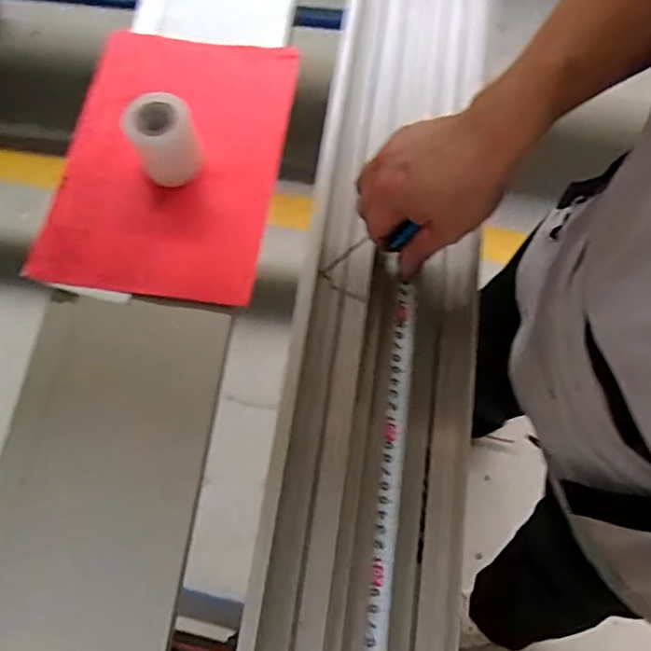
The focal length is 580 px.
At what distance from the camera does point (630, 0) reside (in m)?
0.372

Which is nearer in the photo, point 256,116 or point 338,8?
point 256,116

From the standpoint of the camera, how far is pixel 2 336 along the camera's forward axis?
1460 millimetres

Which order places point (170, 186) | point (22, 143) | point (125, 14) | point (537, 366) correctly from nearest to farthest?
point (537, 366)
point (170, 186)
point (125, 14)
point (22, 143)

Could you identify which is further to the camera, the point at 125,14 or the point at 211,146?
the point at 125,14

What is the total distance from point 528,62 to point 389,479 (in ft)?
1.017

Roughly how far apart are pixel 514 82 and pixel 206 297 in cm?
30.7

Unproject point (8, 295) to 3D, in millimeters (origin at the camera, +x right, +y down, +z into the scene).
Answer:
(-880, -84, 1602)

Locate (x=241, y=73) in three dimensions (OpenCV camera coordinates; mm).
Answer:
(-89, -266, 608)

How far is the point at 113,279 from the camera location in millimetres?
527

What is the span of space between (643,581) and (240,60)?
61.6 cm

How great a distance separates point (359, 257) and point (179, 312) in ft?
0.562

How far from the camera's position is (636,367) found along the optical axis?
1.068 ft

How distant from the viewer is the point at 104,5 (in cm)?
144.7

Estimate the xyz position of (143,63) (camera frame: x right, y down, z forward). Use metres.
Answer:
(-0.191, -0.274, 0.604)

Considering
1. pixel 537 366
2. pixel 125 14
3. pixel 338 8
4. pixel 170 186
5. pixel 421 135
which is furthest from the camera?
pixel 125 14

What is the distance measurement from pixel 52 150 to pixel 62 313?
1.446 meters

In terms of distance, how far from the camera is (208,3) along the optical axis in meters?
0.997

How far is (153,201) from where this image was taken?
1.834 ft

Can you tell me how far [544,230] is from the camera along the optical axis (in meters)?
0.561

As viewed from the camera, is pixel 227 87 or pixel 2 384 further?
pixel 2 384

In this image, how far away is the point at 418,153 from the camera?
0.429 m

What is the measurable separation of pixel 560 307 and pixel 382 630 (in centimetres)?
26.3
